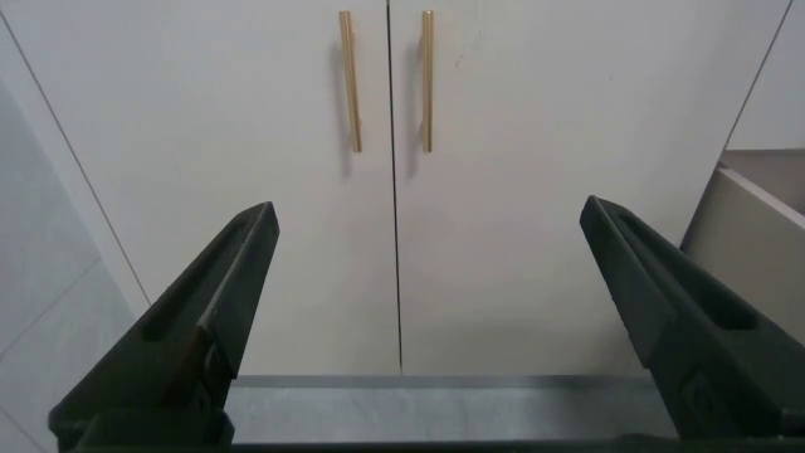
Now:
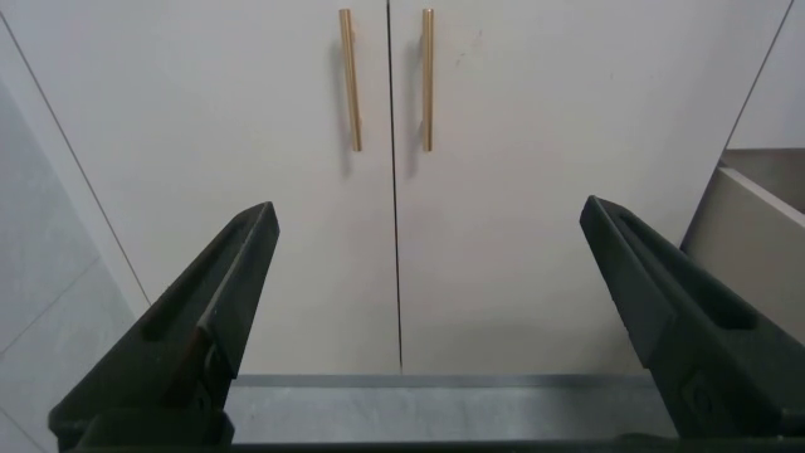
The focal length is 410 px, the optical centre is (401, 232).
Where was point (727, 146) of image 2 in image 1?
[726, 147]
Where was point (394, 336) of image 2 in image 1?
[394, 337]
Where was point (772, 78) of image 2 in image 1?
[771, 80]
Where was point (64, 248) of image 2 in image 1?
[65, 249]
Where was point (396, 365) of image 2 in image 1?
[396, 366]
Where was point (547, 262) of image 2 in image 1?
[547, 263]
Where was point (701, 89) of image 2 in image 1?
[700, 91]
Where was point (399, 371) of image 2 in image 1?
[399, 372]
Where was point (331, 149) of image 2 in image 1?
[331, 150]
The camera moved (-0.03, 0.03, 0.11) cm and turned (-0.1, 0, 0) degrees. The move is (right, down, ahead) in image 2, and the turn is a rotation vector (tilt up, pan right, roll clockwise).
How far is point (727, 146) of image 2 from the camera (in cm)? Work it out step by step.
In image 1: (726, 147)
Lens distortion: small
With the camera's turn undone = (726, 147) rotated by (0.1, 0, 0) degrees = (726, 146)
Parallax in x = 726 - 727 = -1 px, too small to triangulate
Depth by eye ≈ 49.0 cm
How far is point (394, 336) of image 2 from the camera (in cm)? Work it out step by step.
In image 1: (394, 337)
Lens distortion: small
With the camera's turn undone = (394, 337) rotated by (0.1, 0, 0) degrees = (394, 336)
Parallax in x = 394 - 394 = 0 px, too small to triangulate
Depth by eye ≈ 70.8 cm
